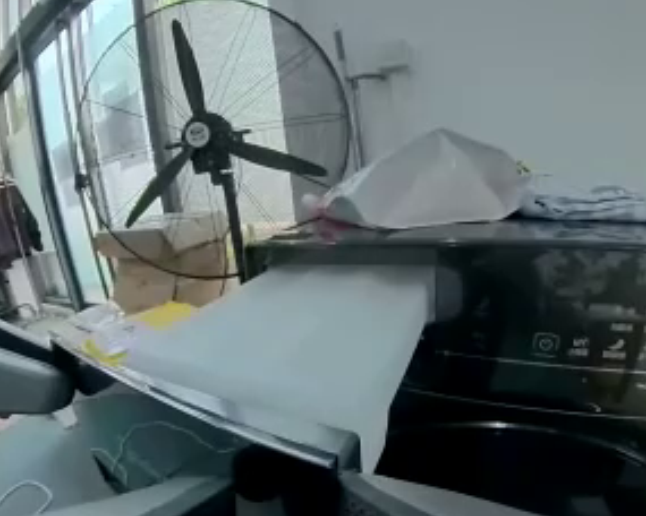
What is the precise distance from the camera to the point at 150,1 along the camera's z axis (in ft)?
4.880

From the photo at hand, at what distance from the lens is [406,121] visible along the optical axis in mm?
932

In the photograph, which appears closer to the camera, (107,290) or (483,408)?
(483,408)

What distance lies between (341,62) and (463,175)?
78.6 cm

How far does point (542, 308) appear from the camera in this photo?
0.231 metres

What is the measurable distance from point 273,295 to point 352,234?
0.116 meters

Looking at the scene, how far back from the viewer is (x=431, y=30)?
2.759ft

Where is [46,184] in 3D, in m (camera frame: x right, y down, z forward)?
(-2.208, -0.671, 2.294)

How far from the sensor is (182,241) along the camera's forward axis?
1.214m

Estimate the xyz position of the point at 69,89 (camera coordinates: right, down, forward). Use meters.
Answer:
(-1.698, -1.226, 1.928)

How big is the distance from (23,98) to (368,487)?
3618 millimetres

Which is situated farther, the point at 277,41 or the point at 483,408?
the point at 277,41

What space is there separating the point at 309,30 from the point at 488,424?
3.641 ft

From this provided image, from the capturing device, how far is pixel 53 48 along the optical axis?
1953 mm

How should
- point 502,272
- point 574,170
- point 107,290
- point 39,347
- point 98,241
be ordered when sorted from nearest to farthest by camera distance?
point 39,347
point 502,272
point 574,170
point 98,241
point 107,290

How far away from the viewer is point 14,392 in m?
0.125

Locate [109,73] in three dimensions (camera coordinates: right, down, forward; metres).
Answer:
(-1.254, -1.167, 1.775)

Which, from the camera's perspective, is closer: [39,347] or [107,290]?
[39,347]

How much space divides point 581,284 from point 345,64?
0.936 metres

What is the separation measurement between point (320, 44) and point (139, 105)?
1285 mm

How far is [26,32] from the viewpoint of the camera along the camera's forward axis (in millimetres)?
1949

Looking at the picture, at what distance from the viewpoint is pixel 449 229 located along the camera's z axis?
0.970 feet

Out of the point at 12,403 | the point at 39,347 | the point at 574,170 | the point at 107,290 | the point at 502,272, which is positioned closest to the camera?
the point at 12,403
